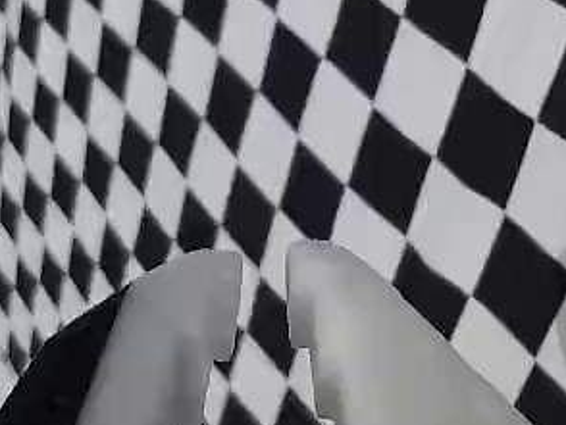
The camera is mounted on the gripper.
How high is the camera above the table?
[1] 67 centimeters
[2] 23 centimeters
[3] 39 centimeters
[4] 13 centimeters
4
